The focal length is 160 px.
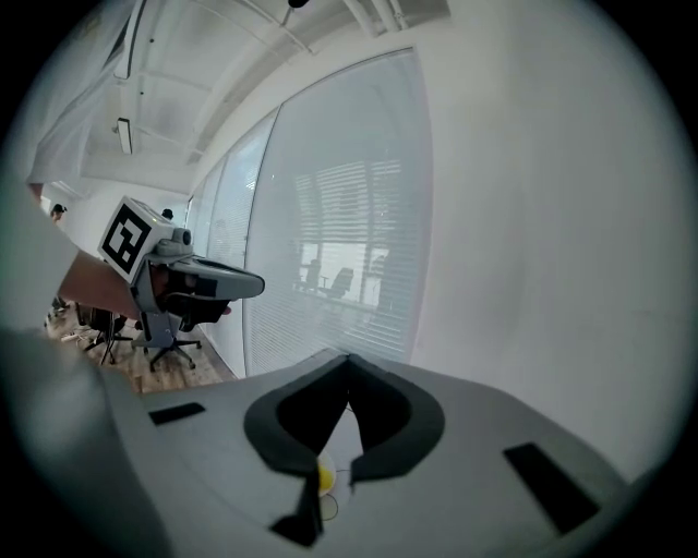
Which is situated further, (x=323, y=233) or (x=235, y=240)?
(x=235, y=240)

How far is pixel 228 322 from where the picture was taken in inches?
46.38

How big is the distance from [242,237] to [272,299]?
55.8cm

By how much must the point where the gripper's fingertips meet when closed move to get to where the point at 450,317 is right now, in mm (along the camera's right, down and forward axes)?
(292, 63, 301)

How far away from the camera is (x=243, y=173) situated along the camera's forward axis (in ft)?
3.62

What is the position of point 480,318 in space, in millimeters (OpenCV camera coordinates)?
(355, 115, 366)

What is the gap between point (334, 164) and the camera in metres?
0.62

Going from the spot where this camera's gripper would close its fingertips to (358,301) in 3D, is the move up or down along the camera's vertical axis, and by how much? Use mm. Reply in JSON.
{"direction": "down", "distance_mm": 36}

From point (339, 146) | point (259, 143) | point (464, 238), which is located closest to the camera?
point (464, 238)

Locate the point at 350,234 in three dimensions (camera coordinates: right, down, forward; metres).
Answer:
(0.006, -0.151, 0.585)

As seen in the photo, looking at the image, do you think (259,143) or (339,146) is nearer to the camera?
(339,146)

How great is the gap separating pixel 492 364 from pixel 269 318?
0.99m

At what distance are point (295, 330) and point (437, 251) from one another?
2.252 feet

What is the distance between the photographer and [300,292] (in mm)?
718

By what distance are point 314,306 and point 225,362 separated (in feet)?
4.77

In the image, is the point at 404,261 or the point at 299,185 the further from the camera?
the point at 299,185

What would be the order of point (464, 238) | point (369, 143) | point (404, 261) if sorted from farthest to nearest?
point (369, 143), point (404, 261), point (464, 238)

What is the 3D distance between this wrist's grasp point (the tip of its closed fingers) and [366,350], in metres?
0.50

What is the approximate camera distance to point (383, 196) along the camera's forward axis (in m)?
0.52

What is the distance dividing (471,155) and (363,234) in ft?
1.44

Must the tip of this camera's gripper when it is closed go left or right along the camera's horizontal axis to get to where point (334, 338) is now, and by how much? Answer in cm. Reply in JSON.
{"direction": "left", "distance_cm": 5.2}

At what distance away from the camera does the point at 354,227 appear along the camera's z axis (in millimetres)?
576

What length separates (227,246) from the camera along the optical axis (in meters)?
1.19

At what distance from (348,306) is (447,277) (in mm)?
346

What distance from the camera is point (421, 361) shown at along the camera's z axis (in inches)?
17.53

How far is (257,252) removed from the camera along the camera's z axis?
91.0cm

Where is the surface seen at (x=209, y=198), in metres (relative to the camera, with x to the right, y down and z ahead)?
(-1.833, -1.022, 1.653)
